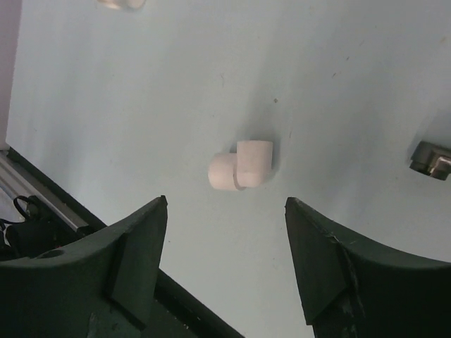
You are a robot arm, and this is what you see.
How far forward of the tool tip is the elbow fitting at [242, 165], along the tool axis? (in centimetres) ~8.1 cm.
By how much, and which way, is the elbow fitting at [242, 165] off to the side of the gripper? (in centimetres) Right 1.3 cm.
